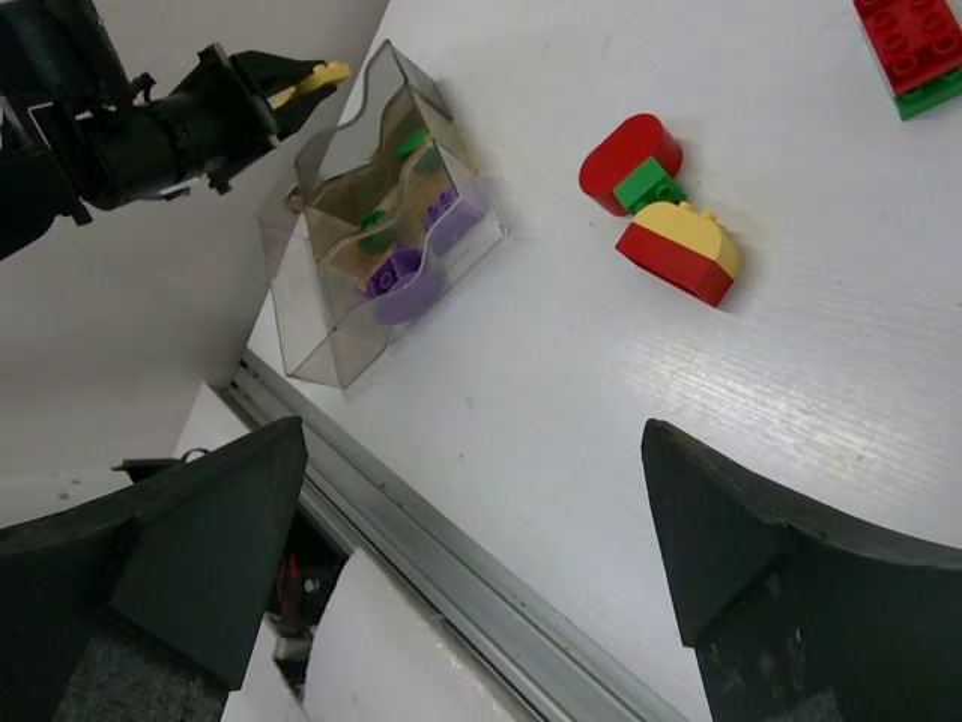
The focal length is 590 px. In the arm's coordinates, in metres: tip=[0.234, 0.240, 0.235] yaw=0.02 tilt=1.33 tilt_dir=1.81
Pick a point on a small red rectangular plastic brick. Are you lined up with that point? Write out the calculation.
Small red rectangular plastic brick: pixel (913, 33)
Where the gripper would land if it went straight down: (765, 512)
Error right in the picture ≈ 0.115 m
Error up in the picture ≈ 0.212 m
Picture right, in the arm's axes = (cos(yaw), sin(yaw)) = (cos(0.02), sin(0.02)) = (1.000, 0.020)
Picture up, in the arm's axes = (-sin(yaw), cos(yaw)) = (-0.020, 1.000)
Move = error right × picture right + error up × picture up = 0.115 × (1.000, 0.020) + 0.212 × (-0.020, 1.000) = (0.111, 0.214) m
Target = tip + move = (0.234, 0.240) + (0.111, 0.214) = (0.345, 0.454) m
Length of the move = √(0.111² + 0.214²) = 0.241 m
Lined up (within 0.02 m)? 0.241 ≥ 0.02, so no
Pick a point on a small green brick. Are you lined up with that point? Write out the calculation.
Small green brick: pixel (650, 184)
Where the gripper would land if it went straight down: (765, 512)
Error right in the picture ≈ -0.023 m
Error up in the picture ≈ 0.192 m
Picture right, in the arm's axes = (cos(yaw), sin(yaw)) = (cos(0.02), sin(0.02)) = (1.000, 0.020)
Picture up, in the arm's axes = (-sin(yaw), cos(yaw)) = (-0.020, 1.000)
Move = error right × picture right + error up × picture up = -0.023 × (1.000, 0.020) + 0.192 × (-0.020, 1.000) = (-0.027, 0.192) m
Target = tip + move = (0.234, 0.240) + (-0.027, 0.192) = (0.207, 0.432) m
Length of the move = √((-0.027)² + 0.192²) = 0.194 m
Lined up (within 0.02 m)? 0.194 ≥ 0.02, so no
